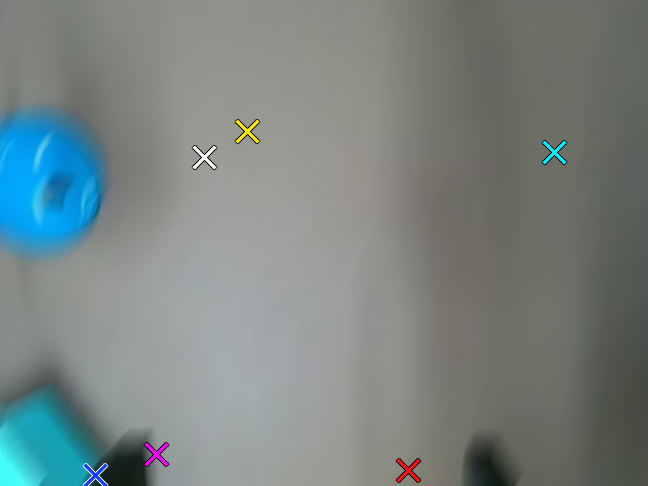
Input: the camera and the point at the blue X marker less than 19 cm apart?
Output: yes
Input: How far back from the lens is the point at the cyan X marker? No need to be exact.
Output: 57 cm
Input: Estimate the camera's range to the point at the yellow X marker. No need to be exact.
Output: 59 cm
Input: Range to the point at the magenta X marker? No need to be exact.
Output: 62 cm
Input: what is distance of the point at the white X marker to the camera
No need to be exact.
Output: 59 cm
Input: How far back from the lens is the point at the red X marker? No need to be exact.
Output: 61 cm
